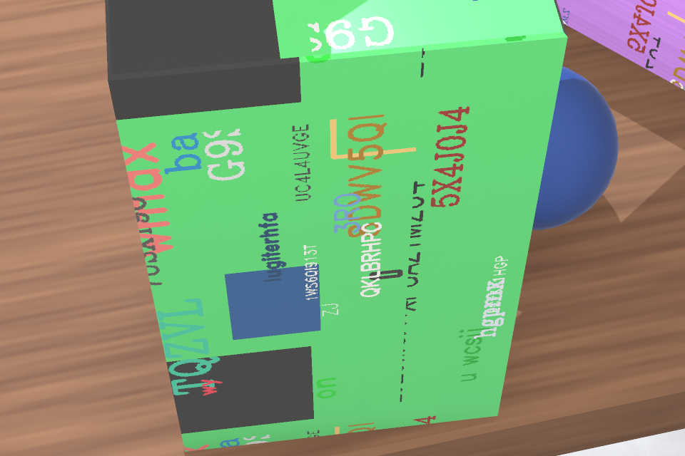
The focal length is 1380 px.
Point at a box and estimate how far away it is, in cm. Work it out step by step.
Location: (333, 202)
Opposite edges: (138, 225), (532, 225)
Apparent span = 532 − 138 = 394 px
True span ≈ 9.3 cm
Depth = focal length × true span / apparent span = 1380 × 9.3 / 394 = 32.6 cm
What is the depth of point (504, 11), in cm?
28.1
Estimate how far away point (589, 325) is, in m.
0.427
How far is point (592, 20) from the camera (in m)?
0.490
